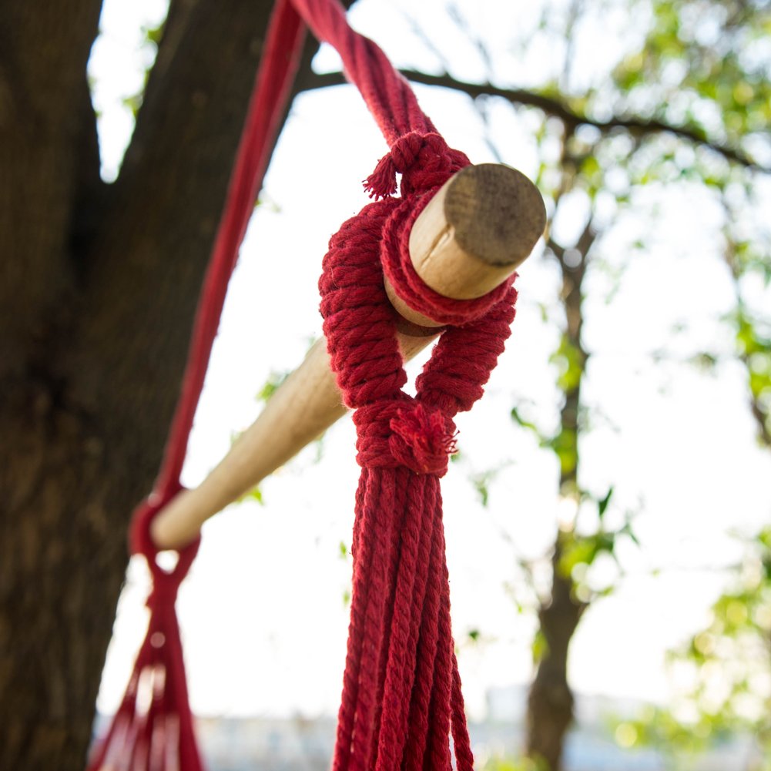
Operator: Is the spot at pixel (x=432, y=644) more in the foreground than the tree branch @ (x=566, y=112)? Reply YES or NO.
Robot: YES
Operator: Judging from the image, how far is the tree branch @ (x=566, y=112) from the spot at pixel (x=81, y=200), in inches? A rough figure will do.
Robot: Best guess: 33 inches.
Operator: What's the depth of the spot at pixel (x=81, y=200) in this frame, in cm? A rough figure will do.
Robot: About 209 centimeters.
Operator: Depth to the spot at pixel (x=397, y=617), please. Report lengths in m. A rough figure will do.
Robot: That's 0.81 meters.
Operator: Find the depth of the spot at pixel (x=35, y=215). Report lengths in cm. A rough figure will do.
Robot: Approximately 190 centimeters.
